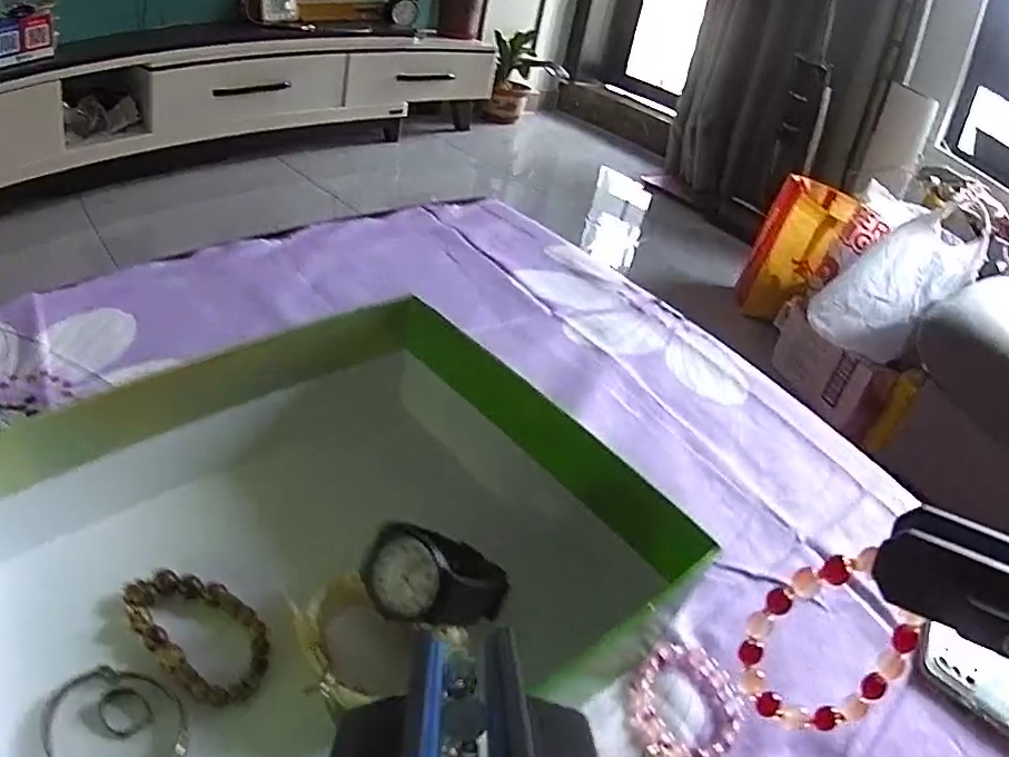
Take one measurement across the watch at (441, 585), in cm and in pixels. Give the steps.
Physical span ≈ 5.6 cm
Opposite edges: (365, 558), (500, 607)
Span in pixels = √((500 - 365)² + (607 - 558)²) = 144 px
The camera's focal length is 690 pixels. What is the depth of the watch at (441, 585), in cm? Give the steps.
Depth = focal length · physical span / span in pixels = 690 · 5.6 / 144 = 26.8 cm
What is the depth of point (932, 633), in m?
0.322
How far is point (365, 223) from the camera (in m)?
0.580
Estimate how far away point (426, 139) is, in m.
2.142
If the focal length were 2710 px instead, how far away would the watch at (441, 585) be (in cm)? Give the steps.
Depth = focal length · physical span / span in pixels = 2710 · 5.6 / 144 = 105.4 cm
